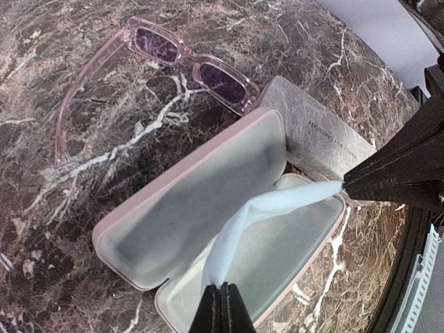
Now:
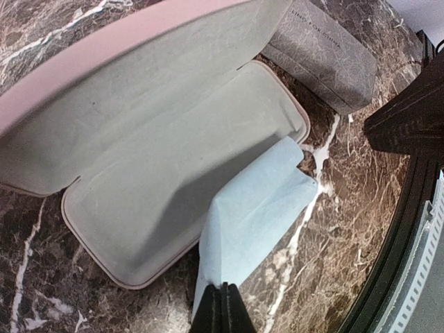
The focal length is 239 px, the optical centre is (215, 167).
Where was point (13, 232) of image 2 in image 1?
[112, 326]
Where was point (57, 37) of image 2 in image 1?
[124, 154]
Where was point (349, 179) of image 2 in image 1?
[356, 255]
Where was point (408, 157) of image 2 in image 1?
[403, 223]
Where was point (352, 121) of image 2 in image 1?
[359, 208]
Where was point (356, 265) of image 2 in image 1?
[361, 315]
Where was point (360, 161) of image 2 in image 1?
[365, 239]
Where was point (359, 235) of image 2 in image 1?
[362, 294]
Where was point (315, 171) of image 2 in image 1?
[332, 256]
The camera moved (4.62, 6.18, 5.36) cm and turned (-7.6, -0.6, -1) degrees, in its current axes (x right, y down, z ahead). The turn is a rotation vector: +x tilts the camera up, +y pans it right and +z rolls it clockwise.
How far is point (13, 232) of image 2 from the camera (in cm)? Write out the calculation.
Same point in image 1: (112, 326)
Lens distortion: too large to triangulate
Depth by eye ~ 10.9 cm
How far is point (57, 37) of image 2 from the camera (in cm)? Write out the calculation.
Same point in image 1: (124, 154)
Lens distortion: too large to triangulate
Depth by eye ~ 13.5 cm
